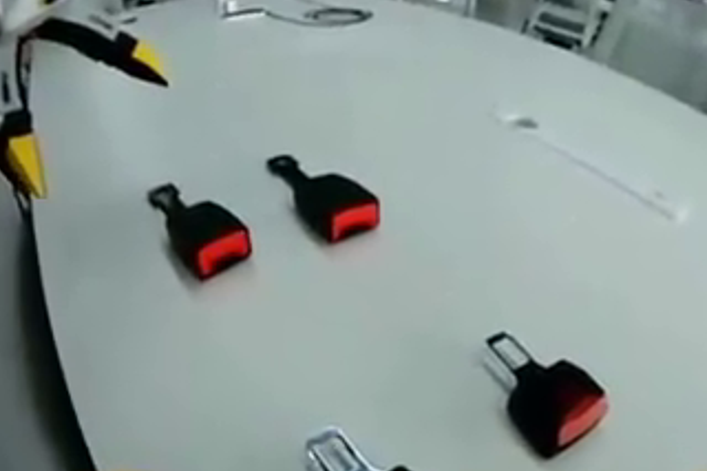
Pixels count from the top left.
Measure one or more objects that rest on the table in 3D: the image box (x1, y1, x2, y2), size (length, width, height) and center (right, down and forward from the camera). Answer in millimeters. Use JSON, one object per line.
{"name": "black seat belt buckle", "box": [486, 332, 608, 458], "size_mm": [90, 46, 30], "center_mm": [106, 86, 252]}

